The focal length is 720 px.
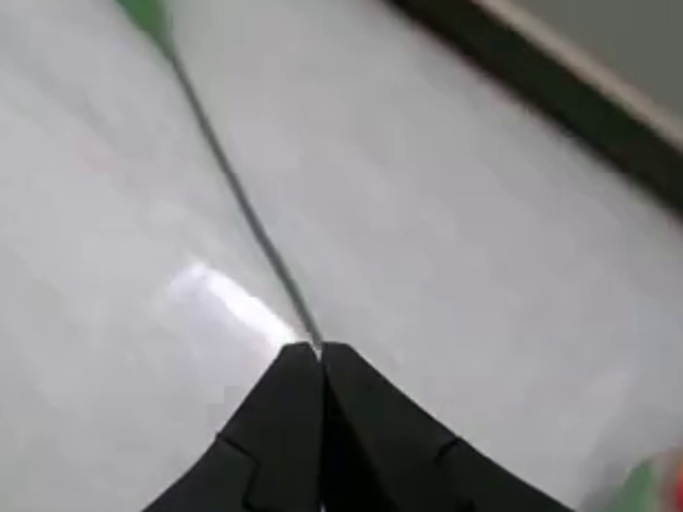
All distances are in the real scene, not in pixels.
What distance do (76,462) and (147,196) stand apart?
13.7 cm

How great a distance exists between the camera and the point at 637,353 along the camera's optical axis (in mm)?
377

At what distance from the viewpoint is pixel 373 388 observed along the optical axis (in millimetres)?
90

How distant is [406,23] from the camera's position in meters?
0.423

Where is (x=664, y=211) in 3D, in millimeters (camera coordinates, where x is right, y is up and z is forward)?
(169, 23, 405)

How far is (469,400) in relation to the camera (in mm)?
358

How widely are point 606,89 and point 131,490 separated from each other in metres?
0.321

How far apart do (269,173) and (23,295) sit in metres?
0.141

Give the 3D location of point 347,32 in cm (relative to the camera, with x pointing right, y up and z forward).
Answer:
(0.2, 12.8, 41.5)

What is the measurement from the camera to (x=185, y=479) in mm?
64

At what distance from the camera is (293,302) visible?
361 millimetres

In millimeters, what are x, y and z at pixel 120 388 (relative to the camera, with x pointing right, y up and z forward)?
(-106, -64, 335)

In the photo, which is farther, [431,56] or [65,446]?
[431,56]

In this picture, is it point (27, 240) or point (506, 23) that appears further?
point (506, 23)

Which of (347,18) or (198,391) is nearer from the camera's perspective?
(198,391)

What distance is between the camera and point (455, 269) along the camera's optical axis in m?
0.378

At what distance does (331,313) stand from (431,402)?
6.4cm

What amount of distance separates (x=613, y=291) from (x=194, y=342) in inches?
8.44

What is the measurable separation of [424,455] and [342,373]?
0.024 meters

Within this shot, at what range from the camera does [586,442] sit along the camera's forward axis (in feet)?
1.180

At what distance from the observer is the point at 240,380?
345mm
